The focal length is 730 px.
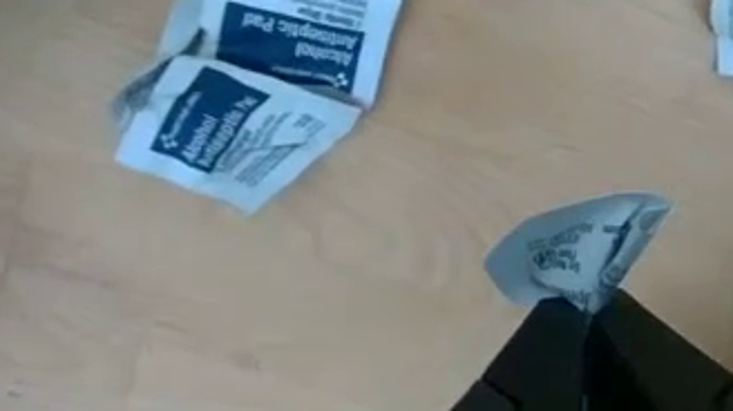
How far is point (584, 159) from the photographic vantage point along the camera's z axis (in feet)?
0.696

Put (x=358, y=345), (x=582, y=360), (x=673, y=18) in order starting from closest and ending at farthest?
(x=582, y=360), (x=673, y=18), (x=358, y=345)

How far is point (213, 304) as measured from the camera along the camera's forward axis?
245 mm

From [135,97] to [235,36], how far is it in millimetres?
34

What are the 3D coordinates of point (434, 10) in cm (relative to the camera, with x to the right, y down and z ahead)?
(2.0, -5.5, 20.3)

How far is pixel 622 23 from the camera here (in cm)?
19.7

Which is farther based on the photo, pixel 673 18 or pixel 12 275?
pixel 12 275

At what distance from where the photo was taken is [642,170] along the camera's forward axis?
0.691ft

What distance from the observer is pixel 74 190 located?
23.6 cm

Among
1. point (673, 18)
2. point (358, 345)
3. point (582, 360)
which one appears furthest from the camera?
point (358, 345)

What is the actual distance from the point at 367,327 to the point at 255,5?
0.106m

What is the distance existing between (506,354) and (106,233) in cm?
18.7

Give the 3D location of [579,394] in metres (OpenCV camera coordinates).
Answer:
(0.021, 0.019, 0.068)

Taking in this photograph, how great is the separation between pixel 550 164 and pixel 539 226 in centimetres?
11.5

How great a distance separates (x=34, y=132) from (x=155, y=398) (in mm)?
94

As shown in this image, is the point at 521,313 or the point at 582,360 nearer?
the point at 582,360

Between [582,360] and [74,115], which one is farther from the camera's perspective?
[74,115]

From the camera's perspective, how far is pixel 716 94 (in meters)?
0.200

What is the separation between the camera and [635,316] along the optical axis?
0.287 feet

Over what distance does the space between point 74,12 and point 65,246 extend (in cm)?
7.2

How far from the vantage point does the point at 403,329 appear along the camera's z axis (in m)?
0.239

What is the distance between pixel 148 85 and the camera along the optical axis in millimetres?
208

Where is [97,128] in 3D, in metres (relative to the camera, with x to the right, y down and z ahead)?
(-0.076, -0.023, 0.228)
